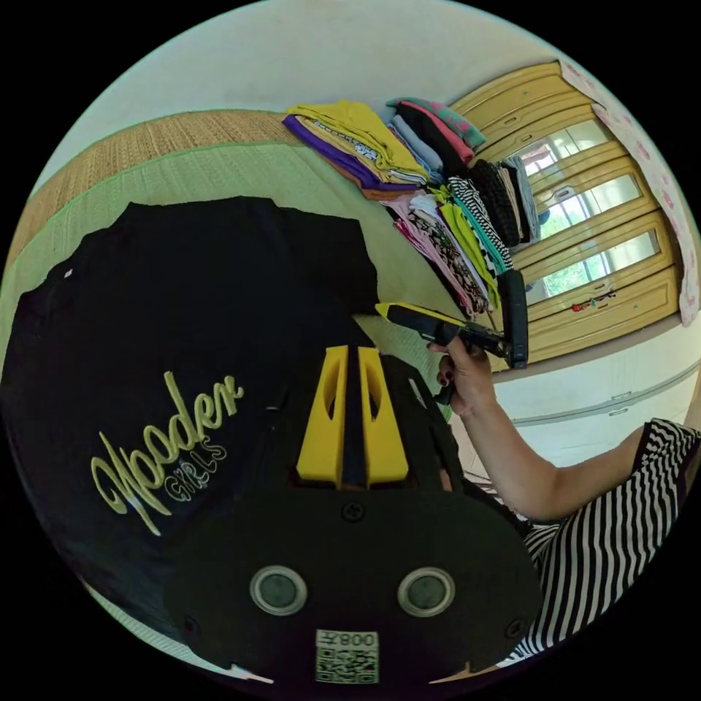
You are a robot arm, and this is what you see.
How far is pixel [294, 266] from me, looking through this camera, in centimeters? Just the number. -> 25.8
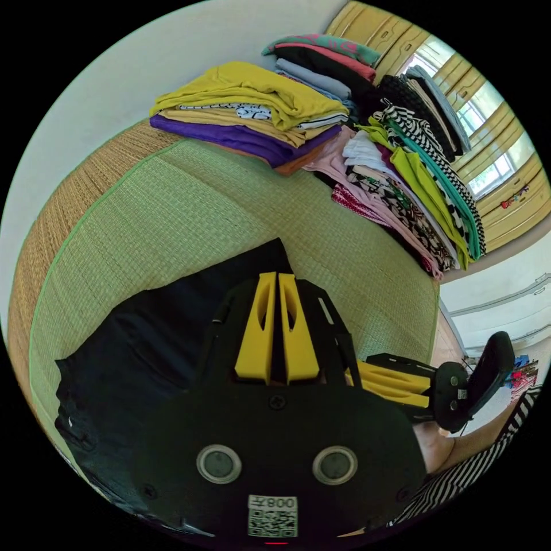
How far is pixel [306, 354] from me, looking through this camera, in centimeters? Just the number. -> 6.8
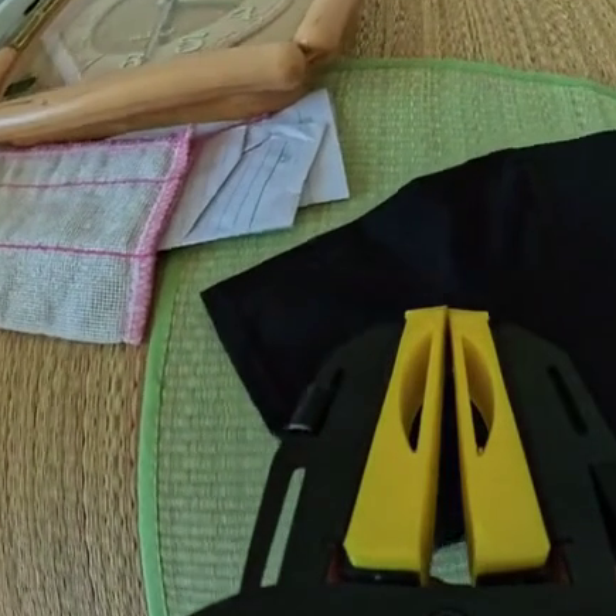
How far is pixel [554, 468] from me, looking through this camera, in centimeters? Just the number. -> 6.2
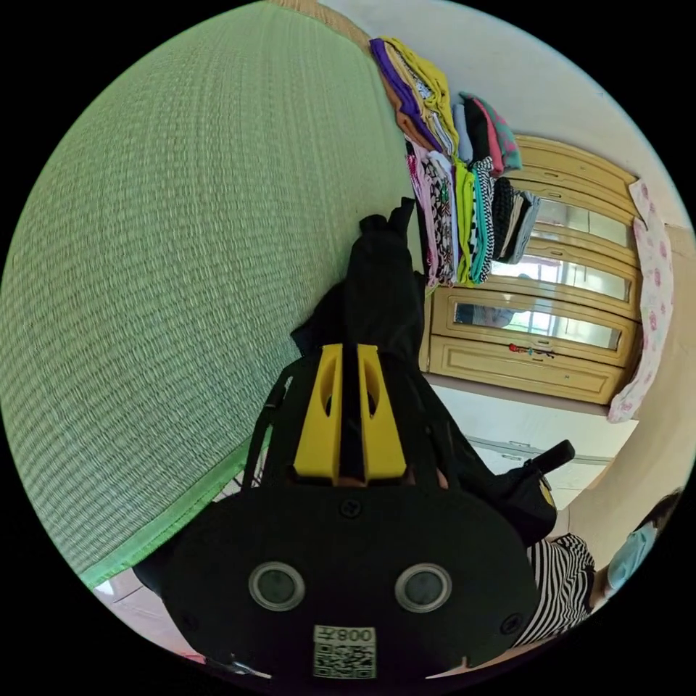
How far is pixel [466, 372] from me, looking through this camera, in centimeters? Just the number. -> 157.4
